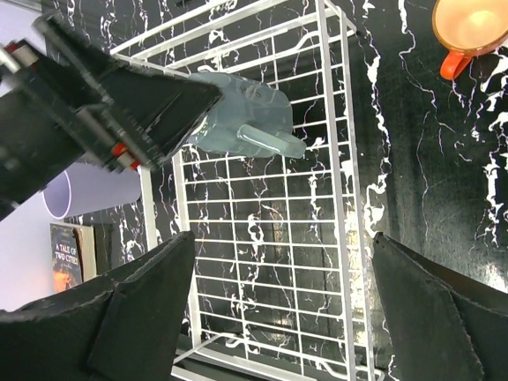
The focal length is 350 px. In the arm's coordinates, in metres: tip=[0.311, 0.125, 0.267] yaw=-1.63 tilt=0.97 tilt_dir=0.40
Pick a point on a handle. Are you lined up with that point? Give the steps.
Handle: at (455, 62)
Spot straight below the gripper: (416, 205)
Gap right in the picture ≈ 0.043 m
Gap up in the picture ≈ 0.126 m
Picture right, in the arm's axes = (cos(yaw), sin(yaw)) = (cos(-1.63), sin(-1.63)) = (-0.059, -0.998)
Picture up, in the arm's axes = (-sin(yaw), cos(yaw)) = (0.998, -0.059)
Move = gap right × picture right + gap up × picture up = 0.043 × (-0.059, -0.998) + 0.126 × (0.998, -0.059) = (0.123, -0.050) m
New position = tip + move = (0.311, 0.125) + (0.123, -0.050) = (0.434, 0.075) m
Length of the move = √(0.123² + (-0.050)²) = 0.133 m
Lined up (within 0.02 m)? 0.133 ≥ 0.02, so no
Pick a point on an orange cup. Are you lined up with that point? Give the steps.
Orange cup: at (477, 13)
Spot straight below the gripper: (416, 205)
Gap right in the picture ≈ 0.059 m
Gap up in the picture ≈ 0.161 m
Picture right, in the arm's axes = (cos(yaw), sin(yaw)) = (cos(-1.63), sin(-1.63)) = (-0.059, -0.998)
Picture up, in the arm's axes = (-sin(yaw), cos(yaw)) = (0.998, -0.059)
Move = gap right × picture right + gap up × picture up = 0.059 × (-0.059, -0.998) + 0.161 × (0.998, -0.059) = (0.157, -0.068) m
New position = tip + move = (0.311, 0.125) + (0.157, -0.068) = (0.468, 0.057) m
Length of the move = √(0.157² + (-0.068)²) = 0.171 m
Lined up (within 0.02 m)? 0.171 ≥ 0.02, so no
